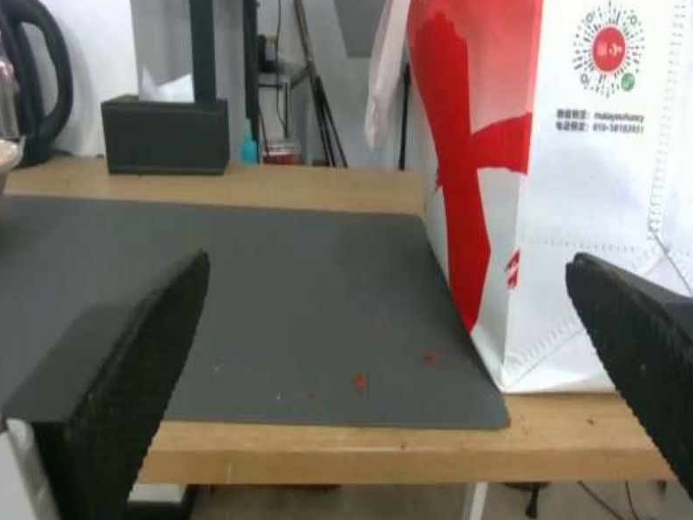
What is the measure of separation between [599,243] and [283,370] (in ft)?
0.792

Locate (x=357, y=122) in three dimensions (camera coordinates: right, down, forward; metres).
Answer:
(0.084, -0.735, 3.067)

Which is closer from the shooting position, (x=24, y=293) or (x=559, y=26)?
(x=559, y=26)

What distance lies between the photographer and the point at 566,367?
0.314 m

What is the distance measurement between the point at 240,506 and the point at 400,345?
1000 mm

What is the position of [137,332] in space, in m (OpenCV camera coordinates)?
(-0.041, 0.011, 0.086)

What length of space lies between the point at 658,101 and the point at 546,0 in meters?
0.089

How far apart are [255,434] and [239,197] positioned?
47.3cm

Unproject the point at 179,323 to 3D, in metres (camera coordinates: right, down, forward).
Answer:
(-0.040, 0.011, 0.104)

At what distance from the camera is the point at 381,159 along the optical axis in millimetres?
3115

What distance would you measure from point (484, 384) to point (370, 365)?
0.090 m

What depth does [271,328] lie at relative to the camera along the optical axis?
1.278 feet

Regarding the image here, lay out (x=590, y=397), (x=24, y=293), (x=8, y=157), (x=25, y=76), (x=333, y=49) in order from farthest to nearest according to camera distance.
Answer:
(x=333, y=49), (x=25, y=76), (x=8, y=157), (x=24, y=293), (x=590, y=397)

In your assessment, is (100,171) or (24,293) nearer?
(24,293)

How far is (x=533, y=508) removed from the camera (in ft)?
4.098

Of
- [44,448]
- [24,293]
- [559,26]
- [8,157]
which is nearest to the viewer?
[44,448]

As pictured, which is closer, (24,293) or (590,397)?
(590,397)

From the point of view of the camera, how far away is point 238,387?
1.052 ft

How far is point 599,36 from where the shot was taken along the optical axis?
27.0 cm

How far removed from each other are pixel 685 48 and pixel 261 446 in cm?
33.1

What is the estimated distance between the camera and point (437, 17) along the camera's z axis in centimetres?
32.9

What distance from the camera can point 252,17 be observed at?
1.421 metres

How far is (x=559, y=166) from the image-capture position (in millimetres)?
286
